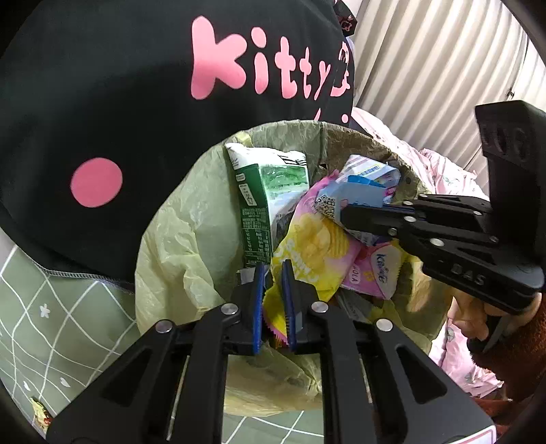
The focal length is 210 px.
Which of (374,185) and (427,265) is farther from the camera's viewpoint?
(374,185)

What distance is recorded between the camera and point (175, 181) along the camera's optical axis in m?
0.151

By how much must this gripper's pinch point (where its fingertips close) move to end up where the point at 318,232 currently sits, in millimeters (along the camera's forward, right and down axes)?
(20, 35, -25)

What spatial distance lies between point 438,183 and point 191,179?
4.769 ft

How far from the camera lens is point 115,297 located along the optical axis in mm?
140

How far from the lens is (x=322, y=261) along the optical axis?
0.147m

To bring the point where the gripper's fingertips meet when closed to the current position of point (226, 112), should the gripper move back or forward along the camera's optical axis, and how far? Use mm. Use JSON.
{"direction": "forward", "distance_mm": 24}

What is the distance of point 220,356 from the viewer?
0.180ft

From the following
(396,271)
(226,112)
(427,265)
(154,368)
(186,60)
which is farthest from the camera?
(226,112)

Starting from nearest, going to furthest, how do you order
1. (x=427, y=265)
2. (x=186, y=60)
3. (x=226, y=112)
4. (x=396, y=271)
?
(x=427, y=265) → (x=186, y=60) → (x=396, y=271) → (x=226, y=112)

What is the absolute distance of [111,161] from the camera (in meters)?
0.102

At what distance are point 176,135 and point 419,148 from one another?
212.9cm

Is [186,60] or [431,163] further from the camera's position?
[431,163]

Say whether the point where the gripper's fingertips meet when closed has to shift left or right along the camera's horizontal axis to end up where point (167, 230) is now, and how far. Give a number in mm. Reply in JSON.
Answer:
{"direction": "left", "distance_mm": 57}

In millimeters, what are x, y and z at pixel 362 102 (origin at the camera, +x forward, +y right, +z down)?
(1575, 838, -1067)

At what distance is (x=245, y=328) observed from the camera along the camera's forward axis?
7.0cm

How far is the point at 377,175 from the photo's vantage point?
5.59 inches

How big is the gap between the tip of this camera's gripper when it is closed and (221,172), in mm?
78

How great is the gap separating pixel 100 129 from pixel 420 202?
224 millimetres

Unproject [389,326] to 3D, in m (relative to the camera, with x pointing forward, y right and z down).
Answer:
(0.061, 0.044, 0.040)

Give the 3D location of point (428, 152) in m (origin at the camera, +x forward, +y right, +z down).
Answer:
(1.274, 1.265, -0.537)

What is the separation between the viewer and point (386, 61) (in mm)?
1173

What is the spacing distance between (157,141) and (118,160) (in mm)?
30

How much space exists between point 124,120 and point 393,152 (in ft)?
0.746

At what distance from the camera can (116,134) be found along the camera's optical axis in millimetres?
96

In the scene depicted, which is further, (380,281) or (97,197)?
(380,281)

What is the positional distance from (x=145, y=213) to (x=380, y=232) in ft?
0.552
